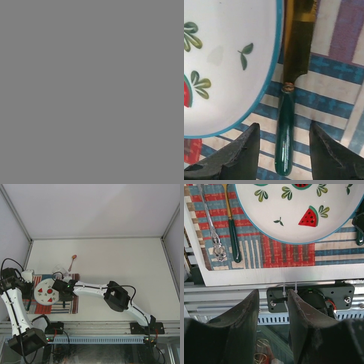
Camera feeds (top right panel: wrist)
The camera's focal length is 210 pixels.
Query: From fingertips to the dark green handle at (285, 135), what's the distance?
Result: 9 mm
